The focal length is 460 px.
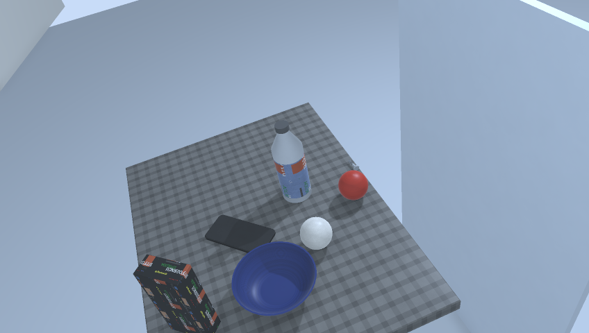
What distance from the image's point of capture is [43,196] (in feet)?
8.560

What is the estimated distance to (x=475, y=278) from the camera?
143.9cm

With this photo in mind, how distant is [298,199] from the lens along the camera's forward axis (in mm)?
1050

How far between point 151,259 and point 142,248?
29.2 centimetres

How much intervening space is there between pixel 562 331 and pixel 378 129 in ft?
5.196

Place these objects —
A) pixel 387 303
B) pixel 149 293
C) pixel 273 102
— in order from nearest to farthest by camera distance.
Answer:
pixel 149 293 → pixel 387 303 → pixel 273 102

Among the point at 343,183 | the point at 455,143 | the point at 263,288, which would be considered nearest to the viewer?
the point at 263,288

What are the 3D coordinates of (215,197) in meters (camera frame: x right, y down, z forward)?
(-0.192, 0.075, 1.117)

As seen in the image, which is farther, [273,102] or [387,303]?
[273,102]

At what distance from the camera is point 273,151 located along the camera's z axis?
38.51 inches

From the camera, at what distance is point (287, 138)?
37.64 inches

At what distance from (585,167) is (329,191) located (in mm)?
510

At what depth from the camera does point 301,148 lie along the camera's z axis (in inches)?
38.44

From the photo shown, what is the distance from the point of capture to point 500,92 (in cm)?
99.6

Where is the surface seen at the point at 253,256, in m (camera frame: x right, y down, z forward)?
(-0.083, 0.180, 0.916)

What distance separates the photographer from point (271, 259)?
0.926 m

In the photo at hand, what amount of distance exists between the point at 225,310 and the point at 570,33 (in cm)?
78.5

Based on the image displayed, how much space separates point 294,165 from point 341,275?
9.87 inches

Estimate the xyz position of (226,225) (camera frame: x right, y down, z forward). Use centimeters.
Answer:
(-15.3, 13.2, 103.2)

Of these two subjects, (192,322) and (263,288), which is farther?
(263,288)

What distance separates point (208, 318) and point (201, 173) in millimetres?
462

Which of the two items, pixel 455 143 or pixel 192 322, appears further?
pixel 455 143

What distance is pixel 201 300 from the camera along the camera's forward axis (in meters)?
0.787
